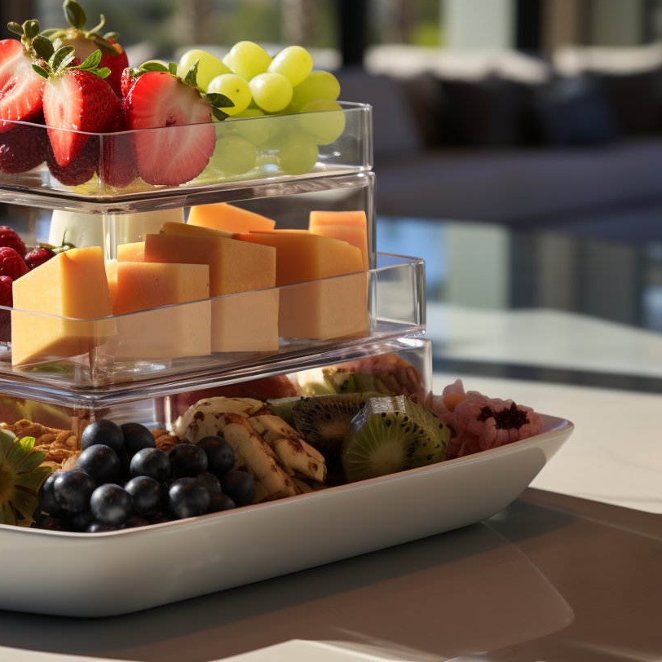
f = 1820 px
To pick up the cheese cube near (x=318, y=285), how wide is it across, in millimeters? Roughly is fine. It measures about 44 mm.
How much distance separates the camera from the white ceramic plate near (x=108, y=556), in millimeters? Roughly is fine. About 644 mm.
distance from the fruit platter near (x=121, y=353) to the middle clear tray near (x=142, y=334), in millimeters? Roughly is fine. Around 12 mm.
